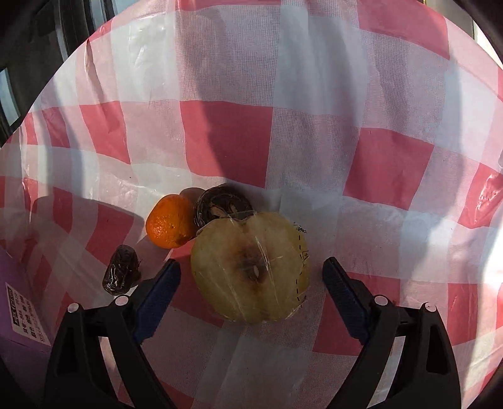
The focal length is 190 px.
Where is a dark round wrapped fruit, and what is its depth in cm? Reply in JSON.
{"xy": [220, 203], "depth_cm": 12.2}
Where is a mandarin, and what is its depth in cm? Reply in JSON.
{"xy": [170, 222], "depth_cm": 11.9}
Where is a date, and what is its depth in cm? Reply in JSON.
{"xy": [121, 272], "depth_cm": 10.4}
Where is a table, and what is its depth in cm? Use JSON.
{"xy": [314, 138], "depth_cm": 10.1}
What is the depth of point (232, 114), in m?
0.100
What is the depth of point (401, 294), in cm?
9.7
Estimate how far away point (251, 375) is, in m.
0.083
